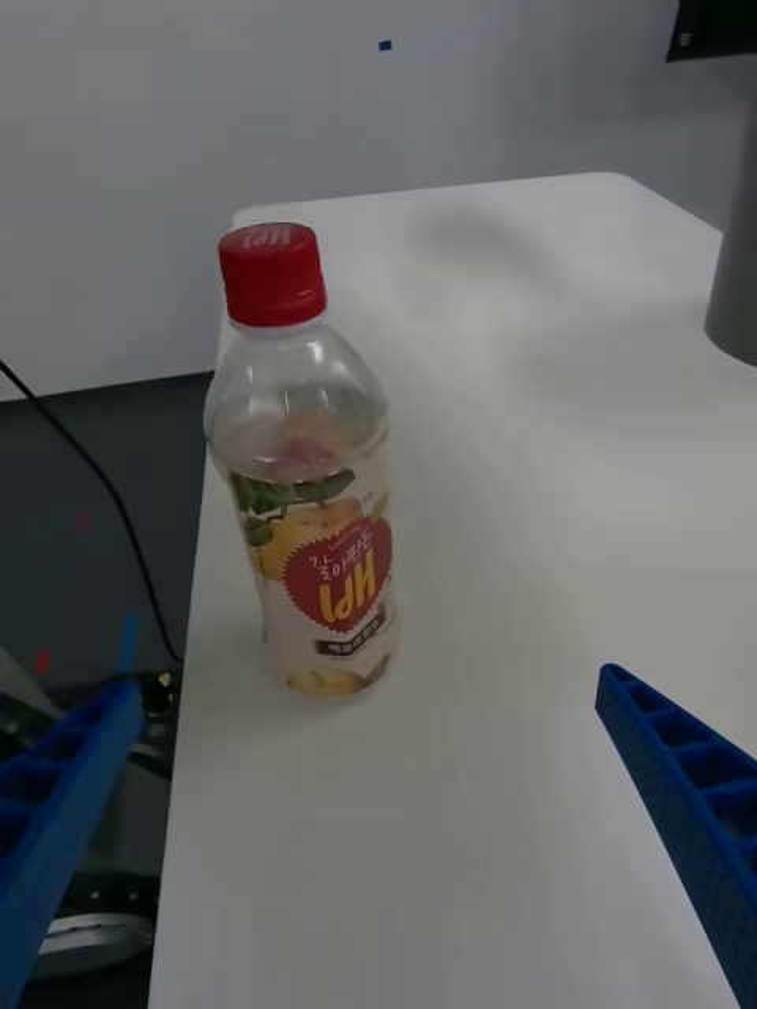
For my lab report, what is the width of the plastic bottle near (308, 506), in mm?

62 mm

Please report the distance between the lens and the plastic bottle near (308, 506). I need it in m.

0.22 m

